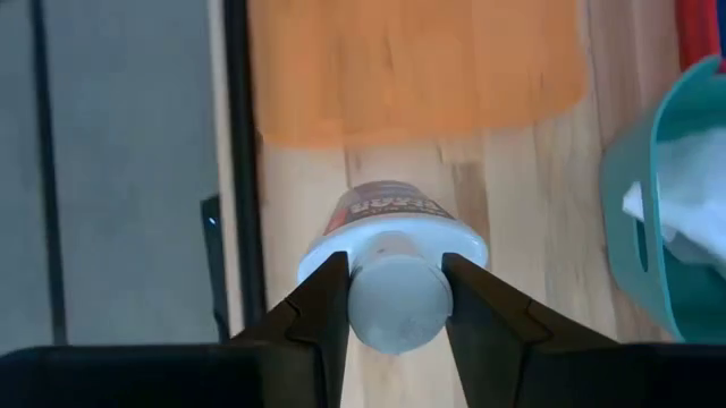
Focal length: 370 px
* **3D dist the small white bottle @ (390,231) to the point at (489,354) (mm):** 53
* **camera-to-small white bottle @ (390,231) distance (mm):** 119
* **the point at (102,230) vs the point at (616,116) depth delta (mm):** 1196
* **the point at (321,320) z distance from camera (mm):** 66
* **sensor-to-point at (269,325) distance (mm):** 63
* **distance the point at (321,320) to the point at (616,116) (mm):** 348
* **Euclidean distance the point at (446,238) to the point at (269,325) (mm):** 71
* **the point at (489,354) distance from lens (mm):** 73
